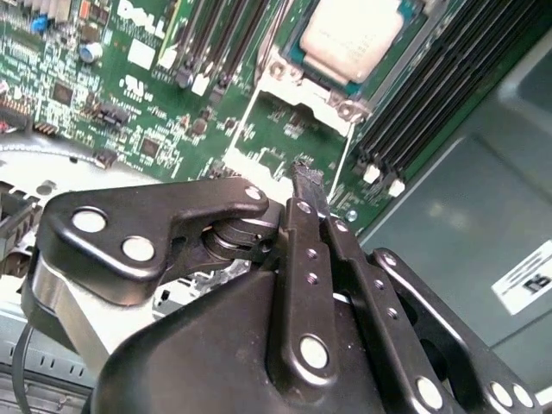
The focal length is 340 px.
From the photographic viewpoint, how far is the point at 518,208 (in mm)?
152

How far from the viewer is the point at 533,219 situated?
143mm

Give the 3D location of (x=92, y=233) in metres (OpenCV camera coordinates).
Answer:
(-0.036, 0.006, 0.067)

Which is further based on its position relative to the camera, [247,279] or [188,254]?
[188,254]

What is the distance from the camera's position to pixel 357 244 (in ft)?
0.40

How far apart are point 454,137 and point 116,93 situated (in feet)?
0.69

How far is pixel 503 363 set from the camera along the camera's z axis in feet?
0.30

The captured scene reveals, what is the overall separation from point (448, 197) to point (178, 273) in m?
0.16

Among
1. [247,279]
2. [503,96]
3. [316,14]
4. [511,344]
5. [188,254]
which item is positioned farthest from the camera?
[503,96]

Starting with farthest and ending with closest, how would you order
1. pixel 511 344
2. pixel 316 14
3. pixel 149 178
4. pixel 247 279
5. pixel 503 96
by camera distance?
pixel 149 178
pixel 503 96
pixel 316 14
pixel 511 344
pixel 247 279

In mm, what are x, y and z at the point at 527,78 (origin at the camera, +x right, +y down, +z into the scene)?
(139, -70, 186)

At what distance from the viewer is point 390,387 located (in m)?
0.07

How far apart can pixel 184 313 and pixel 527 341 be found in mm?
129

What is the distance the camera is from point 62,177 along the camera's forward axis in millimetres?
254

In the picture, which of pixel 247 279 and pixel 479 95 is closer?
pixel 247 279

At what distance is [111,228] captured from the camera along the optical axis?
7.0 cm

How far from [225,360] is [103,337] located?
2.3 cm

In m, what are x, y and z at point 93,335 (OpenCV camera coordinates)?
(-0.034, 0.024, 0.063)

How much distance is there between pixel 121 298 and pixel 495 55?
218 millimetres

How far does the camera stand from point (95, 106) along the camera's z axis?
0.687ft

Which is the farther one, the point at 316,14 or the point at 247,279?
the point at 316,14

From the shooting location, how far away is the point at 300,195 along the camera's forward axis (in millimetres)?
133
